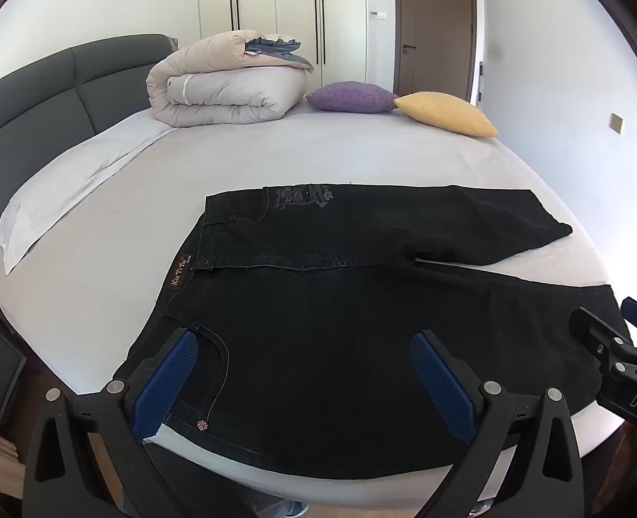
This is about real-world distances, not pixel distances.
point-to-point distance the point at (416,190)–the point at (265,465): 47.0 centimeters
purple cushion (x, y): (349,96)
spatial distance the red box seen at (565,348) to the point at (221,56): no red box in this image
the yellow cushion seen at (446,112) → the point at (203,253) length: 108.5 centimeters
